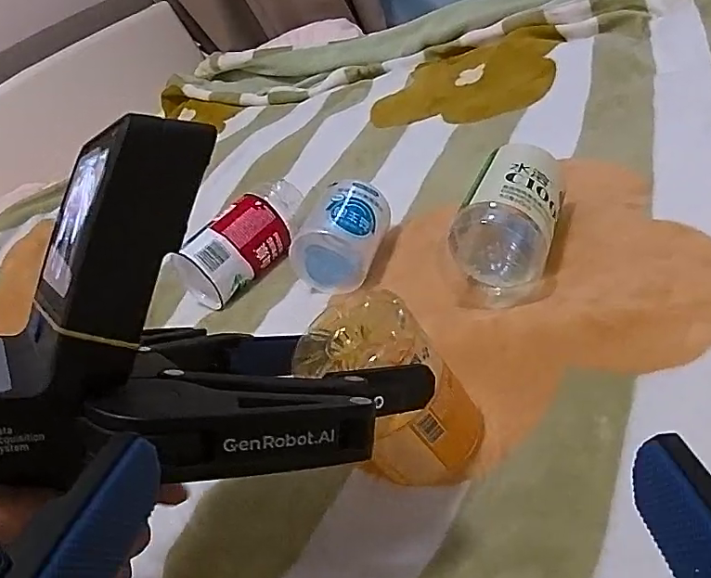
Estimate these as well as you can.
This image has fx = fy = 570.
### Can you see the cup?
Yes

### How much more depth does the spot at column 375, row 132 have than the spot at column 612, row 437, in mm?
I'd say 389 millimeters.

### Which is farther away in this picture, the spot at column 543, row 90 or the spot at column 671, row 387?
The spot at column 543, row 90 sits farther back.

